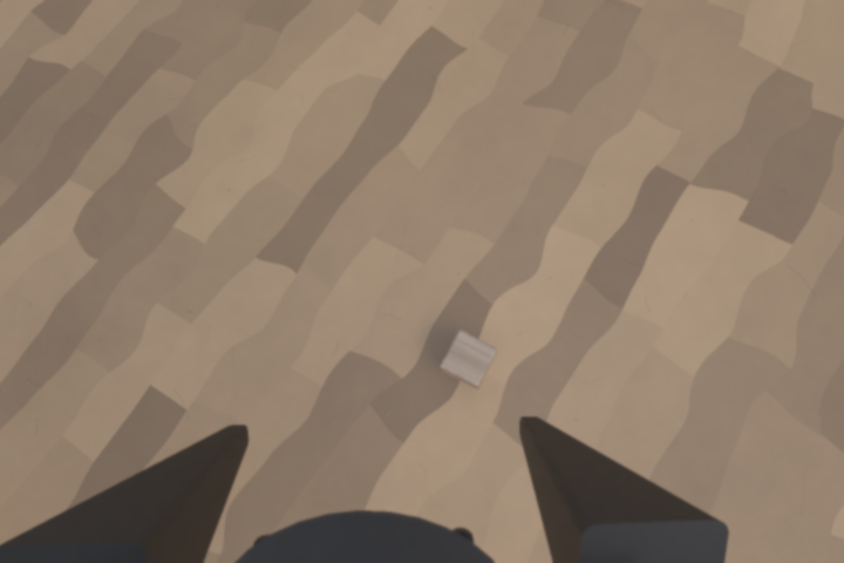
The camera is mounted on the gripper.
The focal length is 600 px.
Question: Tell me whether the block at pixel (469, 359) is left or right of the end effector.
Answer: right

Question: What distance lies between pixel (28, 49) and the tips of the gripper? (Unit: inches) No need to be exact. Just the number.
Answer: 12

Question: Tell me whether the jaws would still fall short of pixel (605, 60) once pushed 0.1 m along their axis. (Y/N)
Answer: Y

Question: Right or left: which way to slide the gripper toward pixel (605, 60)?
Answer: right

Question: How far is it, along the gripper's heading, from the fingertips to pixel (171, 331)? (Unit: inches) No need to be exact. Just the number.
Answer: 4

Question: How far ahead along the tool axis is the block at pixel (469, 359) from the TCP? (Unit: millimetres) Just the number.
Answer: 65

